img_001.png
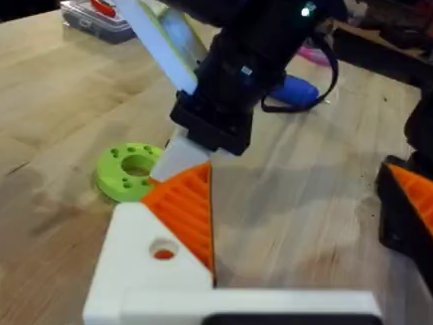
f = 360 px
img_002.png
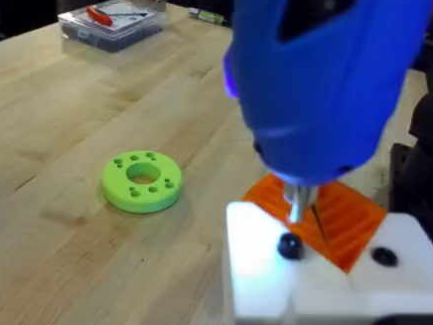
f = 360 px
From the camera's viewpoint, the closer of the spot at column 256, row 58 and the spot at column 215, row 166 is the spot at column 256, row 58.
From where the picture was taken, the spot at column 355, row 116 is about 8.7 cm away.
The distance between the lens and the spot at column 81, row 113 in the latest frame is 50.9 cm.
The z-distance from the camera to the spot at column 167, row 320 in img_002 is 29.3 cm.
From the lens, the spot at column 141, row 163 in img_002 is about 41.5 cm away.
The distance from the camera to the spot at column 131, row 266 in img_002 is 32.7 cm.
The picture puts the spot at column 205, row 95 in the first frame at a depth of 27.4 cm.
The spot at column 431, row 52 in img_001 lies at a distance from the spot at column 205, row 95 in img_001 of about 188.2 cm.
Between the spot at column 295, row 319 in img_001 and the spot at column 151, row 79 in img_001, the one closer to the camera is the spot at column 295, row 319 in img_001.
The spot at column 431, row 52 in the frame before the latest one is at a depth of 176.3 cm.
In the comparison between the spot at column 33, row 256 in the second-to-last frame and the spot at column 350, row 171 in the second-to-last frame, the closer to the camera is the spot at column 33, row 256 in the second-to-last frame.
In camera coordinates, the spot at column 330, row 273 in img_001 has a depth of 36.4 cm.
